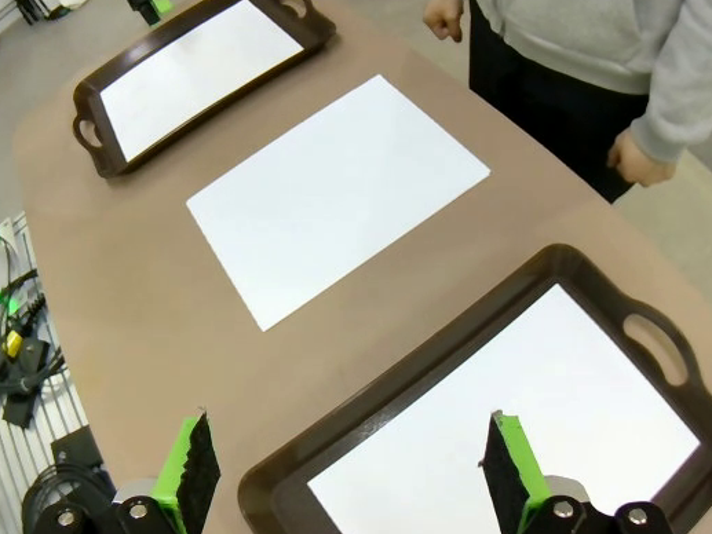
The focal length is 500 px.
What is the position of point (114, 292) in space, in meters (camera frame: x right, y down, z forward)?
(-0.289, 0.029, 0.550)

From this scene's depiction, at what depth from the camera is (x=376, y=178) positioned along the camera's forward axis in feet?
1.804

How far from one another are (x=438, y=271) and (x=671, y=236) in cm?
127.2

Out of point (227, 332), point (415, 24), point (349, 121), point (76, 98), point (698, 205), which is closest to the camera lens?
point (227, 332)

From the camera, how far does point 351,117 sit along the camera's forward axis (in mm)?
598

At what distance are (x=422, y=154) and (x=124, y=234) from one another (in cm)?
38.0

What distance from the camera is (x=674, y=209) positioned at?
1400 mm

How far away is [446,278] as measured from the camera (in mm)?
483

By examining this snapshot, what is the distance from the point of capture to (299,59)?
0.659 metres

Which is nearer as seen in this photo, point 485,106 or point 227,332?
point 227,332

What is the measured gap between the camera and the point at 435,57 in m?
1.845

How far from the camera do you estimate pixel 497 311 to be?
0.447 metres

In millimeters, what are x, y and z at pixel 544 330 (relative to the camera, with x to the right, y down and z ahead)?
(174, 58, 434)

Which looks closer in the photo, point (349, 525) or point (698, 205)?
point (349, 525)

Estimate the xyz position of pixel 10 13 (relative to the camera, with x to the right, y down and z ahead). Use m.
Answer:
(-2.749, -2.068, 2.918)

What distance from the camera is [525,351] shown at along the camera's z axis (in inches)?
16.92

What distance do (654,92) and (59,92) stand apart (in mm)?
955

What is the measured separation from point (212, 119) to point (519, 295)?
1.517 feet

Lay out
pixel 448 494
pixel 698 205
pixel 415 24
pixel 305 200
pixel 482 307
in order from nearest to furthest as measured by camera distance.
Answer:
1. pixel 448 494
2. pixel 482 307
3. pixel 305 200
4. pixel 698 205
5. pixel 415 24

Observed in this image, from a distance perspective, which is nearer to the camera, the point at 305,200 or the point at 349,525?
the point at 349,525

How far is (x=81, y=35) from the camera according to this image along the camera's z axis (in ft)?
8.362

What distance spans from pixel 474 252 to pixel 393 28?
1.800m

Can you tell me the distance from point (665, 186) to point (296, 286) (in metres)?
1.481
